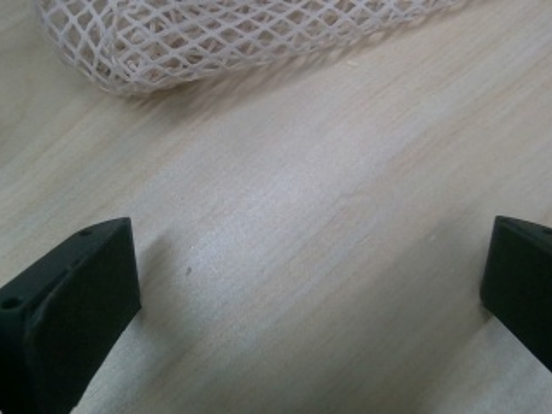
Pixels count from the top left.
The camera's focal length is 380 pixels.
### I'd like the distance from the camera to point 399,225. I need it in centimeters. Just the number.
10.7

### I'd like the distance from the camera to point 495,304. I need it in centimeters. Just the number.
8.9

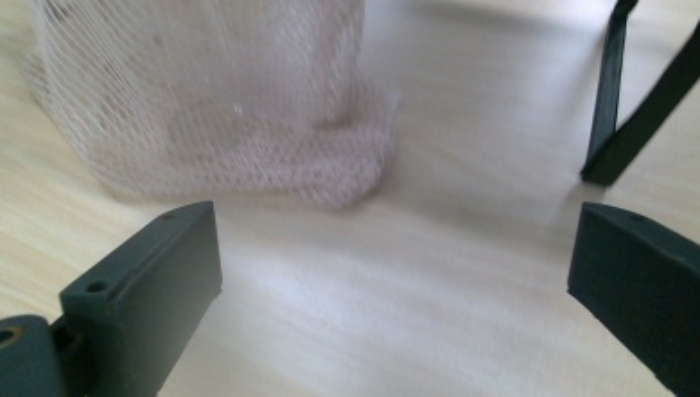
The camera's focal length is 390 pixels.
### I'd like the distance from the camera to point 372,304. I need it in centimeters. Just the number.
18.2

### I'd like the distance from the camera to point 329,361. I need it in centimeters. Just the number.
16.7

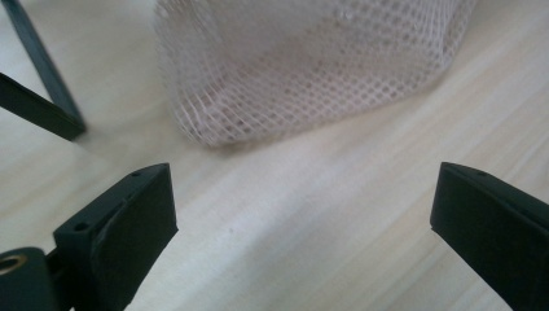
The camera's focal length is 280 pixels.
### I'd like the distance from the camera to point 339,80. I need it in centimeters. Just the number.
18.3

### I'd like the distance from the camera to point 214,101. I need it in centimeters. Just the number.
17.6

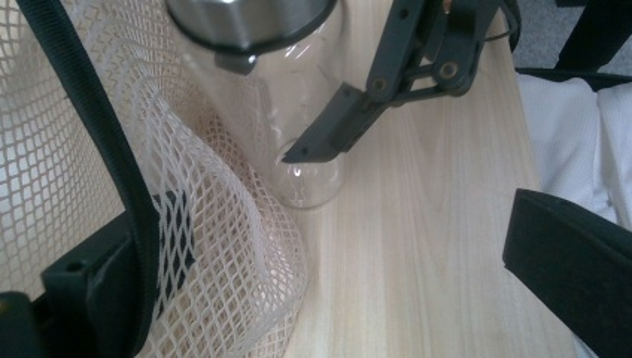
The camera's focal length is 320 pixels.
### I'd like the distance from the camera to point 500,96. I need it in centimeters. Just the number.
24.3

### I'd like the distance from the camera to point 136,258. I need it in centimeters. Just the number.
6.3

